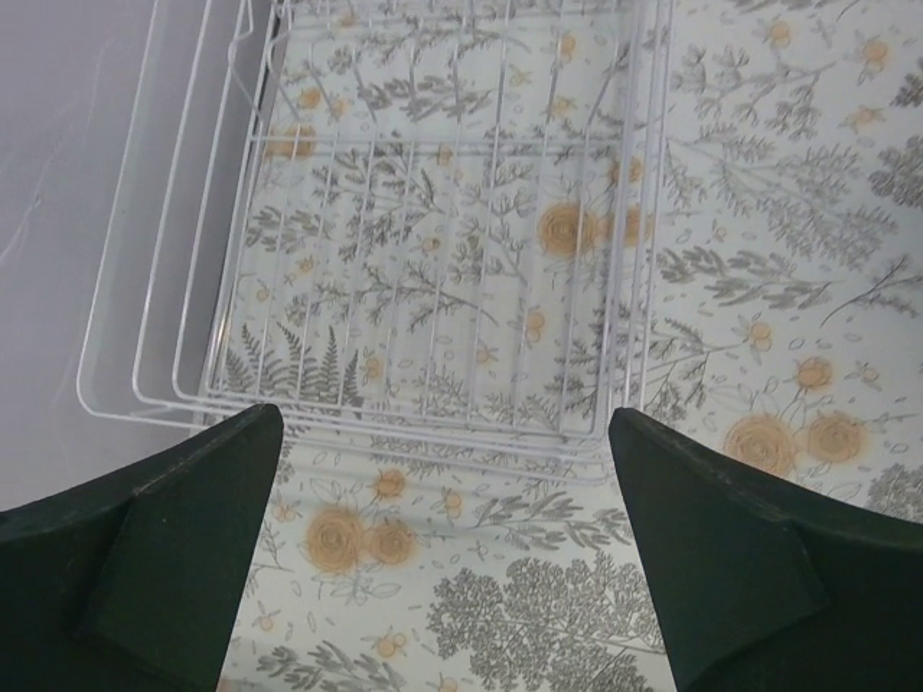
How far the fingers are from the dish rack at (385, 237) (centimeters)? 28.8
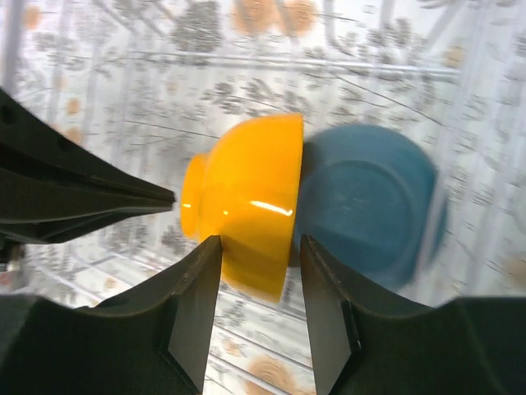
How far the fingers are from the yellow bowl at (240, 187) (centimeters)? 2.7
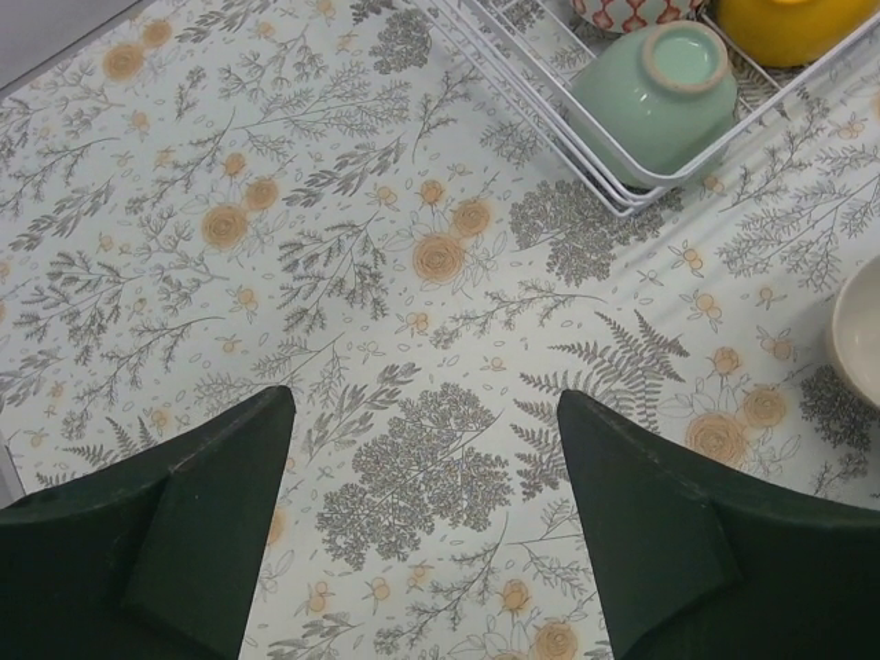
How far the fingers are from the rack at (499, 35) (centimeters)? 37.7
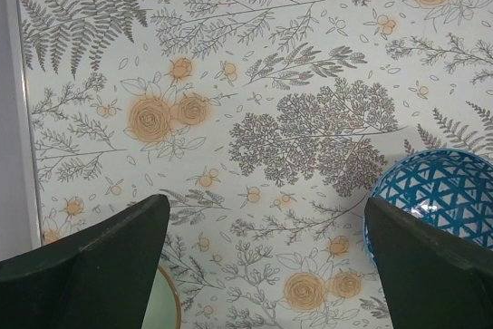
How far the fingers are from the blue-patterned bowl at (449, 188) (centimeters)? 22.4
